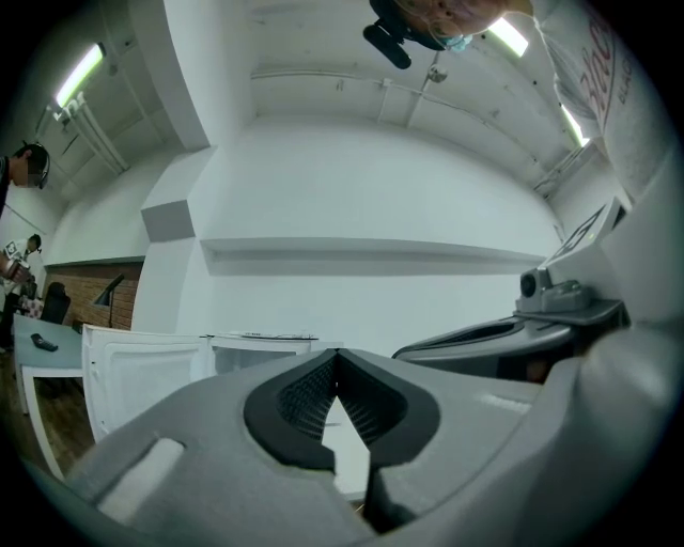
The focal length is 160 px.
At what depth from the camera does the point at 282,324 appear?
0.787m

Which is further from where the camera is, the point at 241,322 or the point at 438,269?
the point at 438,269

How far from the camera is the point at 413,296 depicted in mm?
921

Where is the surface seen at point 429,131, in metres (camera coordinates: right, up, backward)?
(1.098, 1.761, -1.485)

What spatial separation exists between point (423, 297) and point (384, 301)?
0.269 m

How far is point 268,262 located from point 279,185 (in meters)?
0.485

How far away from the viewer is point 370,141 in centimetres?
119.9

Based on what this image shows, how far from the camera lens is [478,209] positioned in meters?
1.099

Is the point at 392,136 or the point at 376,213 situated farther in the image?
the point at 392,136

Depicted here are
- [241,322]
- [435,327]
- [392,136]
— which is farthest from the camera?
[392,136]

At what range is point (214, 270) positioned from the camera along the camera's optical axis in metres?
0.828

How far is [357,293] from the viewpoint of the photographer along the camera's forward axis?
35.04 inches

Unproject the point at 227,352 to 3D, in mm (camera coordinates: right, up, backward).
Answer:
(-452, -317, -524)

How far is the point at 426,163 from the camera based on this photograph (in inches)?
47.32

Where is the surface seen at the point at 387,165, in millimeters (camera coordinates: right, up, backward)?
(360, 838, -1097)

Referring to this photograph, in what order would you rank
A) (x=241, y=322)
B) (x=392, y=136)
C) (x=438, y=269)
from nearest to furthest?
1. (x=241, y=322)
2. (x=438, y=269)
3. (x=392, y=136)

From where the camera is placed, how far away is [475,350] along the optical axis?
0.066 metres

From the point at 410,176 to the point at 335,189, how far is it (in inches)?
25.26

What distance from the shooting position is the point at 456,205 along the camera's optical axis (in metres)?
1.057

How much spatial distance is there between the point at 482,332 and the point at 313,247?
0.863 metres

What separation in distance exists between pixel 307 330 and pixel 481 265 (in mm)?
1405

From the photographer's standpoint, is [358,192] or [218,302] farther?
[358,192]

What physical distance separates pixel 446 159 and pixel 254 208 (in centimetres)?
185.7
